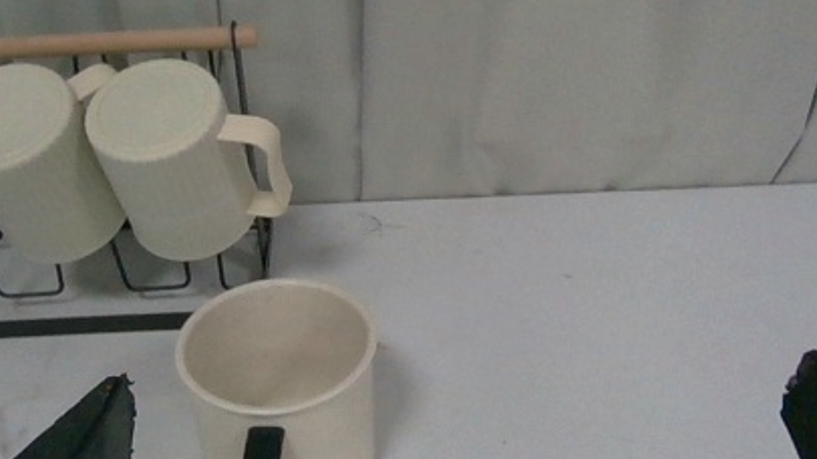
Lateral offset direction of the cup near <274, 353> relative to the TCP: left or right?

left

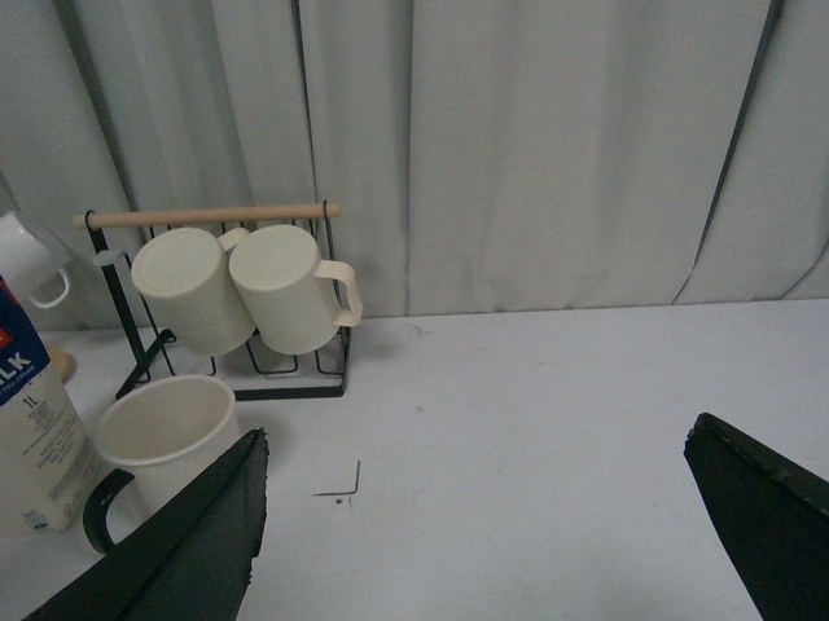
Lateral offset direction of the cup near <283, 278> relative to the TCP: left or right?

left

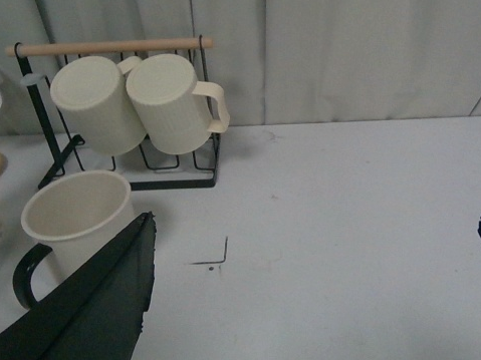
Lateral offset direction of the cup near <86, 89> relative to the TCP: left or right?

left

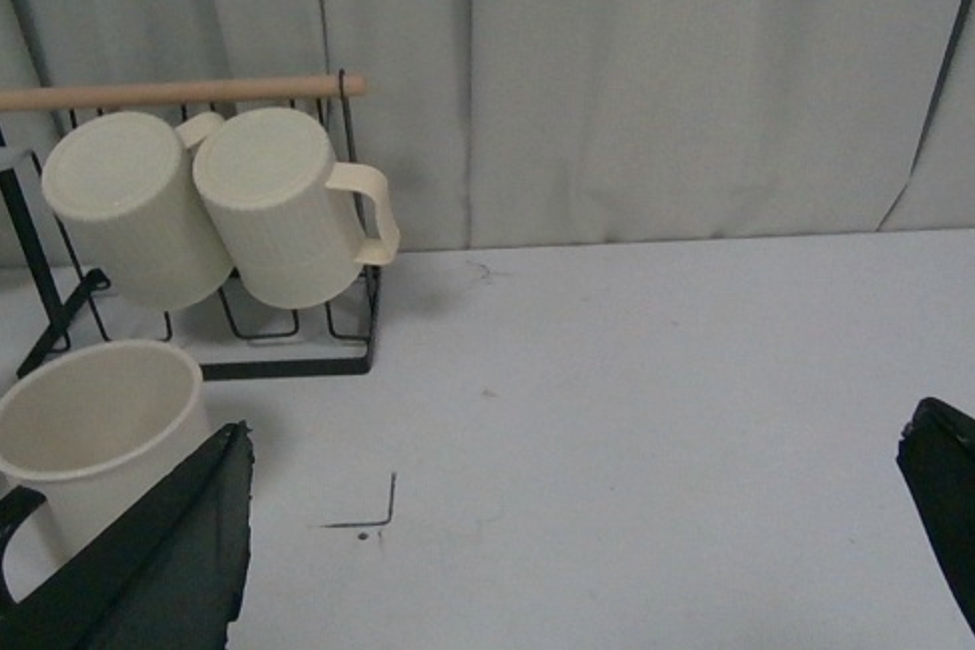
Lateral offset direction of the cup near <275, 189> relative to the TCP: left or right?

left

